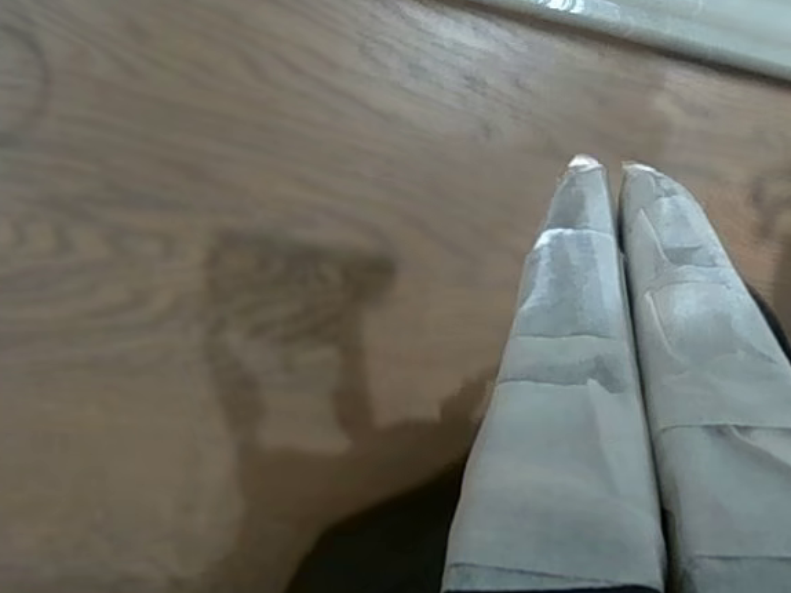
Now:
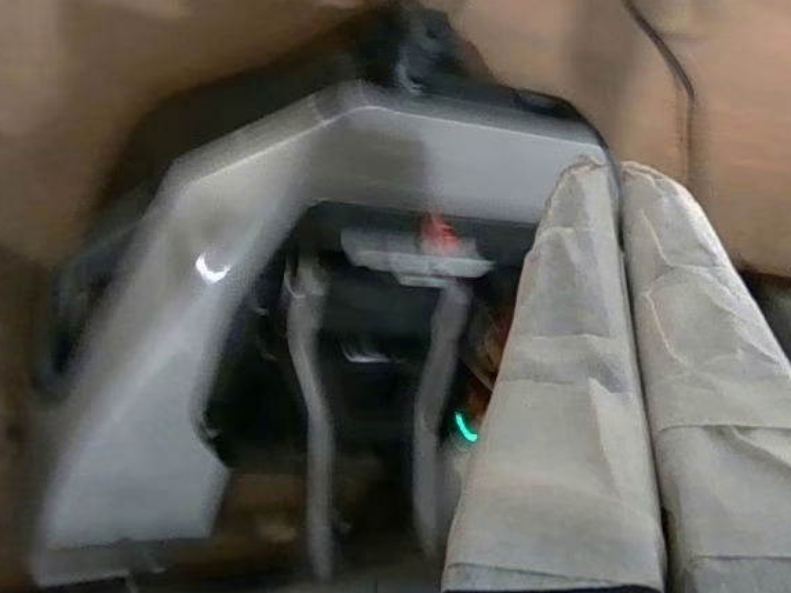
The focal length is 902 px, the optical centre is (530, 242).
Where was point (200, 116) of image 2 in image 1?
[365, 564]
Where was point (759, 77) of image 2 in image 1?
out of view
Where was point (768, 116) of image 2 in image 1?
out of view
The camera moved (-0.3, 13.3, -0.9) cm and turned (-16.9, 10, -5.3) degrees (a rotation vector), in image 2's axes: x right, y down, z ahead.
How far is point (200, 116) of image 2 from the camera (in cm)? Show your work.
In image 1: (365, 564)
Lens distortion: small
Corrected for the turn = (365, 564) rotated by (16.9, -10, 5.3) degrees = (192, 270)
Shift in y = 270 - 116 = 154 px
Pixels from centre = 270 - 242 = 28 px
Depth = (focal length × move down - pixels from centre × move ahead) / shift = (902 × 13.3 - 28 × (-0.9)) / 154 = (11996.6 - (-25.2)) / 154 = 12021.8 / 154 = 78.1 cm
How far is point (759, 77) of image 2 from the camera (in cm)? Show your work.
In image 1: out of view, so can't triangulate
Estimated depth ≈ 115.2 cm
